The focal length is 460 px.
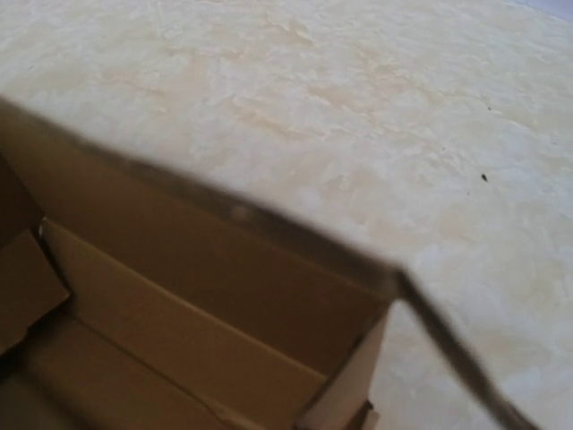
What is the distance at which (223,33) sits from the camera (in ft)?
1.283

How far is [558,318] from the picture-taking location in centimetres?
21.9

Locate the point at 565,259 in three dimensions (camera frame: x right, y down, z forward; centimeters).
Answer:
(16.6, 2.6, 24.1)

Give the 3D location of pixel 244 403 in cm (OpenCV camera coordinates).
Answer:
(-1.6, 8.2, 19.1)

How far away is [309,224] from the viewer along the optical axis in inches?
10.22

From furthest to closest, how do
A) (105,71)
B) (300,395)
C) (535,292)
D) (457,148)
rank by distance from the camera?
(105,71), (457,148), (535,292), (300,395)

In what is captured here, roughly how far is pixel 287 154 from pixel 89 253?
0.139 m

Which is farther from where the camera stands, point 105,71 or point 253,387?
point 105,71

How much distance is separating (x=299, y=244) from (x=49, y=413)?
0.501 feet

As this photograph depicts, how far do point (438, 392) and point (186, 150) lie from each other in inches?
8.26

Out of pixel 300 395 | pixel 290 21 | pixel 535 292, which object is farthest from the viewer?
pixel 290 21

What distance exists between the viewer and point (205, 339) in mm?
201

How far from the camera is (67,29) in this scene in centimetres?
41.2

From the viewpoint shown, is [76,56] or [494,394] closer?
[494,394]

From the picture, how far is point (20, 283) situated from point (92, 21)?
318 mm

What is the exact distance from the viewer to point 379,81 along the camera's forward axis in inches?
13.54

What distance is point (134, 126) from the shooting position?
0.315 m

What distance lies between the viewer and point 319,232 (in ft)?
0.840

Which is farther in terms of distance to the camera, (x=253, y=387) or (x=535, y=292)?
(x=535, y=292)

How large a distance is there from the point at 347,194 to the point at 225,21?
0.234 meters

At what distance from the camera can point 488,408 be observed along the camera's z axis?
19.2 centimetres

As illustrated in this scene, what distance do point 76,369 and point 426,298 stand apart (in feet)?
0.586

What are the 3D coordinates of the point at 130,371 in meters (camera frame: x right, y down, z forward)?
(-0.072, 0.074, 0.203)
